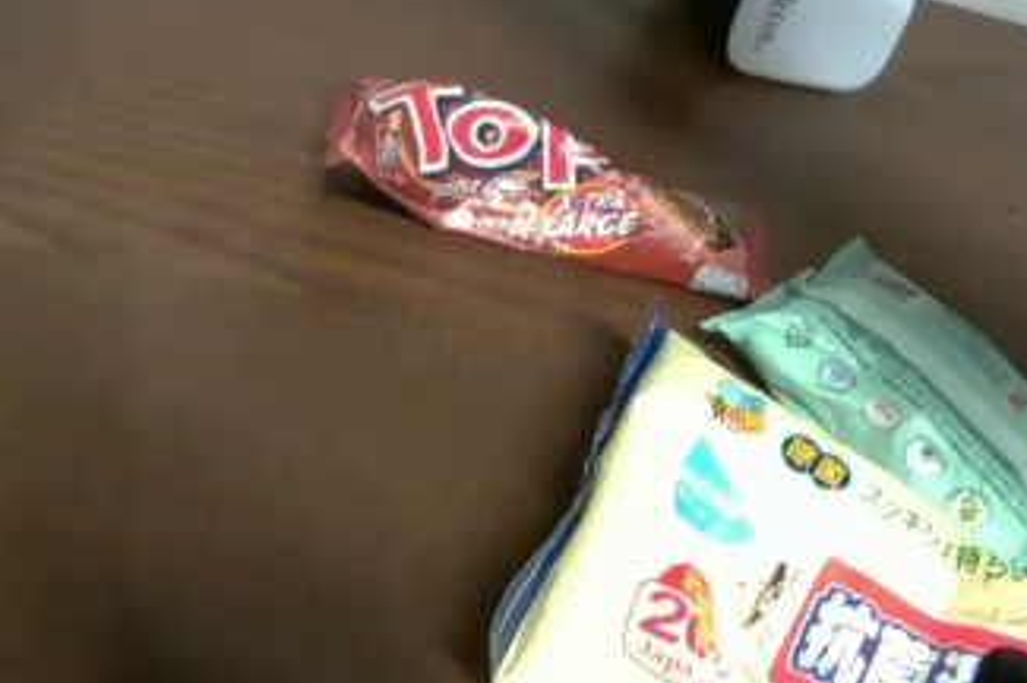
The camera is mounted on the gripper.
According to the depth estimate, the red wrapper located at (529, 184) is 34 centimeters from the camera.
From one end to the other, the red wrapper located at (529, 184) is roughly 16 centimeters.
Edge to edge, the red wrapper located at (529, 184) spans 4 centimeters.
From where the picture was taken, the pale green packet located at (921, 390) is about 32 centimeters away.
